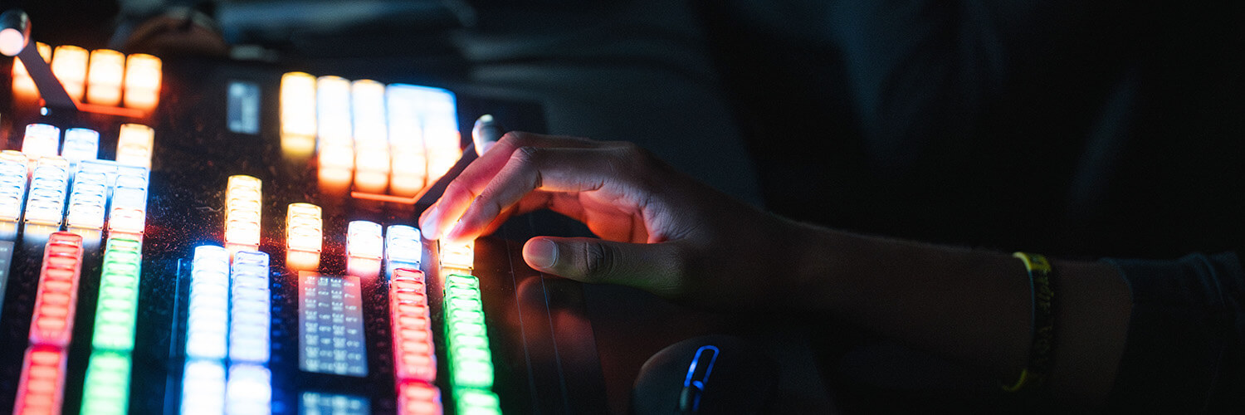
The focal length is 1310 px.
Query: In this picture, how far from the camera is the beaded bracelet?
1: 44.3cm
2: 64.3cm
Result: 2
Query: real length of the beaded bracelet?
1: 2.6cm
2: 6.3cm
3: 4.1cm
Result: 2
